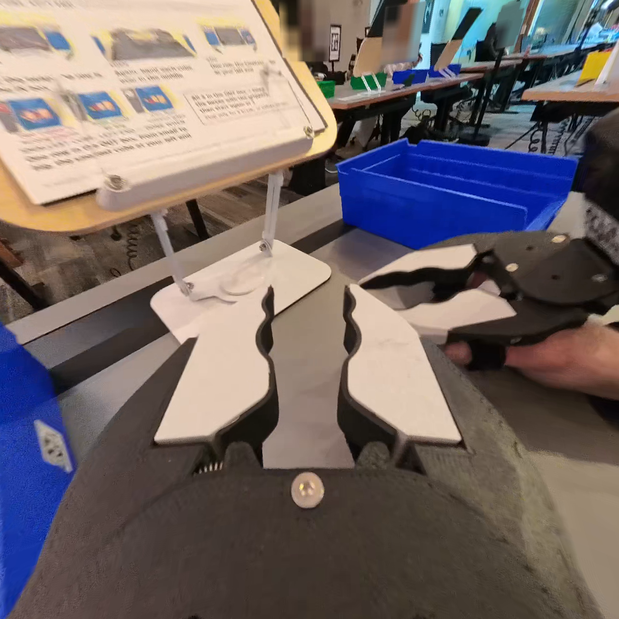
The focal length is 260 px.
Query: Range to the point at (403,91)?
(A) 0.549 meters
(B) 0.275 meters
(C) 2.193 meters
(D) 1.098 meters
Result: C
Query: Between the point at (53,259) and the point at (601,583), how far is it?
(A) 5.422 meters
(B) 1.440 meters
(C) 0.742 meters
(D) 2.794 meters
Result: D
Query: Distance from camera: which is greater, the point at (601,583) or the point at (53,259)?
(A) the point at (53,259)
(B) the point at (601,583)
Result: A
